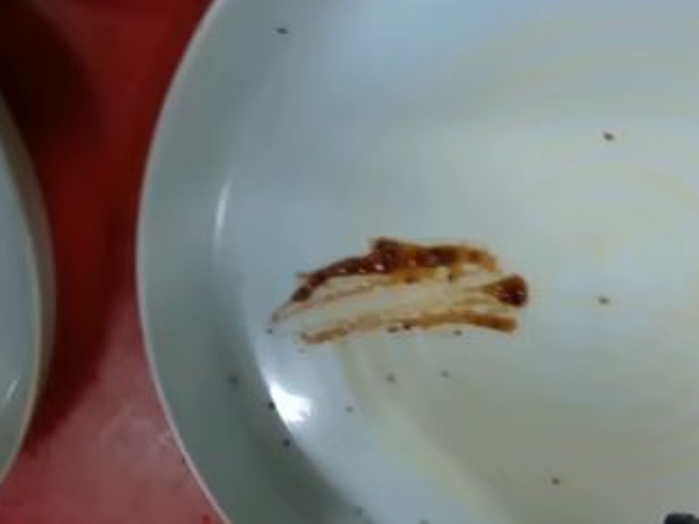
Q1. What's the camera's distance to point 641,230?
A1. Seen from the camera, point 641,230 lies at a depth of 150mm.

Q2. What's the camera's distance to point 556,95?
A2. Seen from the camera, point 556,95 lies at a depth of 146mm.

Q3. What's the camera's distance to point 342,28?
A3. Seen from the camera, point 342,28 lies at a depth of 151mm.

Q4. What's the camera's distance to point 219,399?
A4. Seen from the camera, point 219,399 lies at a depth of 170mm.

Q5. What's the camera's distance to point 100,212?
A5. Seen from the camera, point 100,212 lies at a depth of 174mm.

